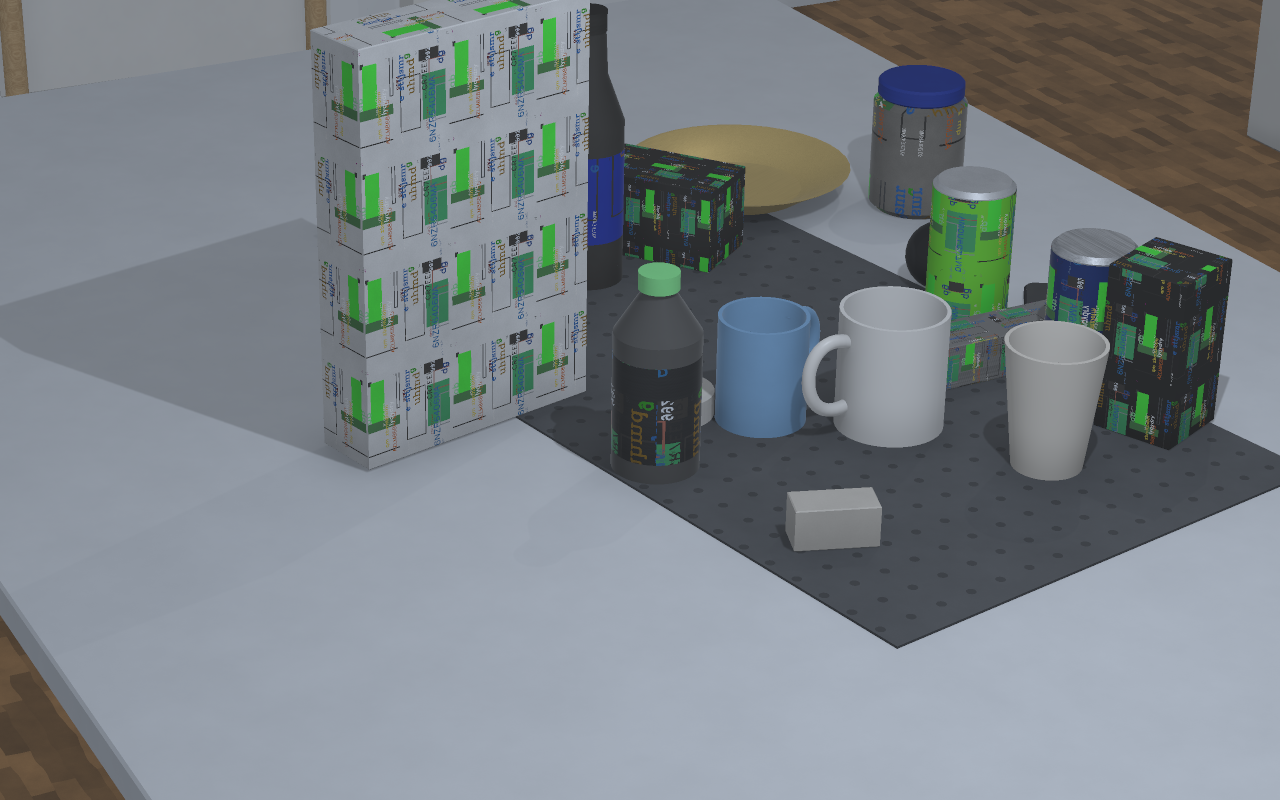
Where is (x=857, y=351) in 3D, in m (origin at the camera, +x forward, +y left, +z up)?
(2.062, -0.158, 0.035)

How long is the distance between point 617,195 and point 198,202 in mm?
412

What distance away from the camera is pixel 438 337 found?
6.679 ft

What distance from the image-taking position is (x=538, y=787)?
167.9cm

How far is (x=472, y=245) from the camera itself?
2.027 m

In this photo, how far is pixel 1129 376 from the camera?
6.843ft

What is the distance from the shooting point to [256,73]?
9.165 ft

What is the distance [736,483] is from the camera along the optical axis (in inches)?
79.82

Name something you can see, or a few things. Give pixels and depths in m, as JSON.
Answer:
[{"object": "mug", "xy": [886, 367], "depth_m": 2.055}, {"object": "cup", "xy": [1052, 395], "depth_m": 2.002}]

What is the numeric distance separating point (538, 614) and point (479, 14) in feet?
1.392

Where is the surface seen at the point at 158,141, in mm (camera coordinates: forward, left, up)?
(2622, 445, 239)

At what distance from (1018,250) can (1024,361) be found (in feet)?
1.450

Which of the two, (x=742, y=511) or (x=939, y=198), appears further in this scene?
(x=939, y=198)

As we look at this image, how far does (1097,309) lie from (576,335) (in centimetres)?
38.9

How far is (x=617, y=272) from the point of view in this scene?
2338 millimetres

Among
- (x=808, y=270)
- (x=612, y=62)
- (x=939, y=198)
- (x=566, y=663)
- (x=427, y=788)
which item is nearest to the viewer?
(x=427, y=788)

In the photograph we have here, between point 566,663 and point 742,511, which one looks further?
point 742,511

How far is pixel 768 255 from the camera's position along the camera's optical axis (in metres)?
2.401
